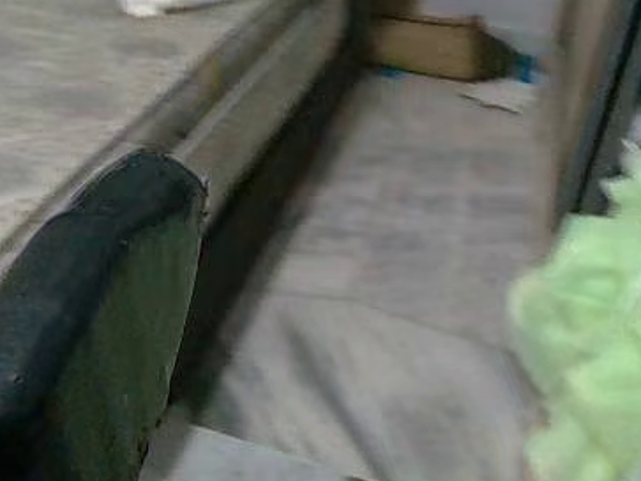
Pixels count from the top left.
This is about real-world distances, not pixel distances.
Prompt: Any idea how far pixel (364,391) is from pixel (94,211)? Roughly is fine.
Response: Best guess: 99 centimeters.

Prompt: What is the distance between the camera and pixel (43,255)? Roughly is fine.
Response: 7 centimeters from the camera.

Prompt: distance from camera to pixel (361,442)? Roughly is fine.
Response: About 98 centimeters from the camera.

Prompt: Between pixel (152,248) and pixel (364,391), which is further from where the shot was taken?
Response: Pixel (364,391) is the farther one.

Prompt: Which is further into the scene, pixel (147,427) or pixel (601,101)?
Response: Pixel (601,101), by depth.

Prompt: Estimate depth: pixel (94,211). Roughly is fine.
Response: 8 centimeters.

